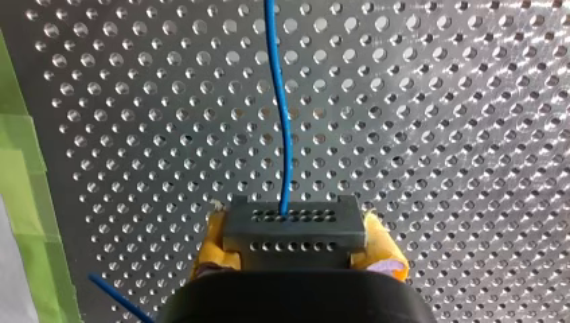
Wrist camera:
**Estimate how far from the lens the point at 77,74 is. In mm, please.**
287 millimetres

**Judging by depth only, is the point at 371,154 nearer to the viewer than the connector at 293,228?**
Nope

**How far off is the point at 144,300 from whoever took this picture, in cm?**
38.3 centimetres

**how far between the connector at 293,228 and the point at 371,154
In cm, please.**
20.2 centimetres

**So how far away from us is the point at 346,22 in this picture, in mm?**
266 millimetres

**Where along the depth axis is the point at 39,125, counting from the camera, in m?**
0.302 metres

